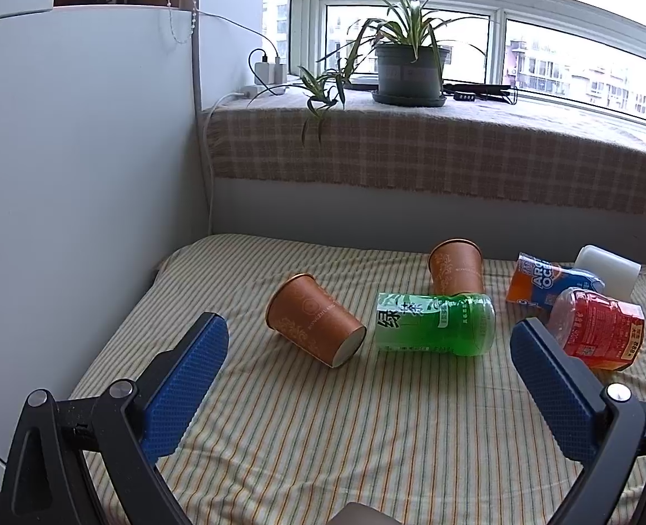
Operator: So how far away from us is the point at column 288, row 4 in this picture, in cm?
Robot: I'd estimate 94.8 cm.
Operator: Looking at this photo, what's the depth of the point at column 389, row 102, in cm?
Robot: 56.8 cm, roughly.
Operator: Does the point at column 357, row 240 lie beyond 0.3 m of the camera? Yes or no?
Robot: yes
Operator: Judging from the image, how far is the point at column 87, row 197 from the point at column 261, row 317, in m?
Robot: approx 0.282 m
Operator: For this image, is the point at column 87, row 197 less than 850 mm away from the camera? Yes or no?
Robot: yes
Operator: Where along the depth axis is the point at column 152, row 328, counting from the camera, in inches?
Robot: It's 14.9 in away.
